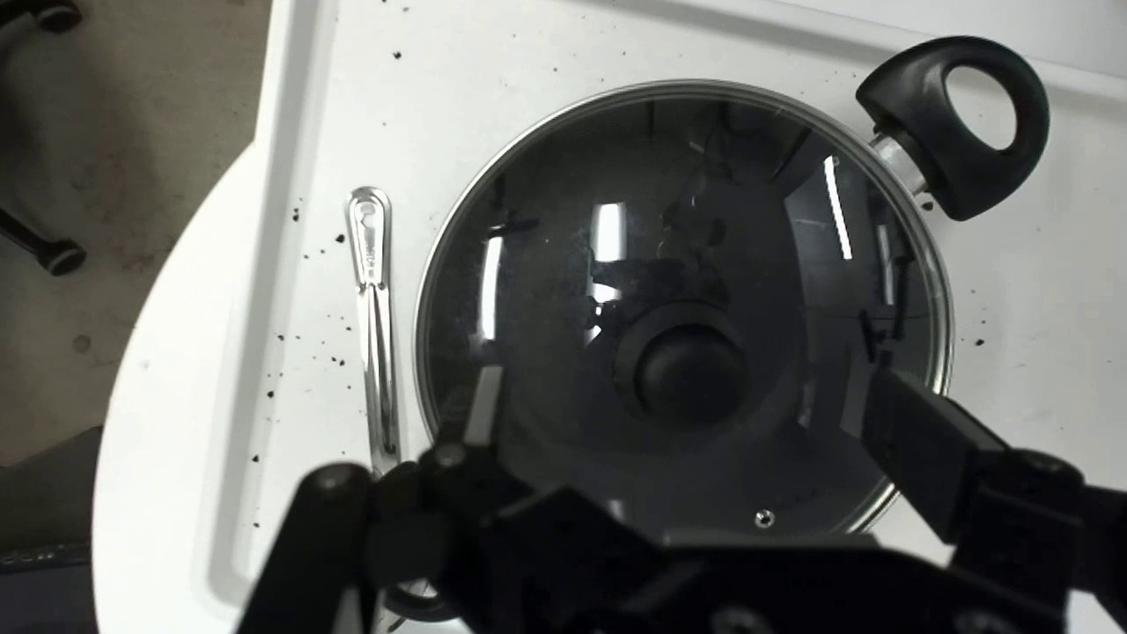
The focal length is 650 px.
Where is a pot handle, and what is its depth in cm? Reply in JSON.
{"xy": [972, 173], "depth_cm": 29.3}
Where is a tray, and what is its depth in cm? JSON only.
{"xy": [420, 80], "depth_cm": 41.4}
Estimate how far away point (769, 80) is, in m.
0.40
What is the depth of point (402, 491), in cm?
11.2
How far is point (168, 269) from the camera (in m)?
0.44
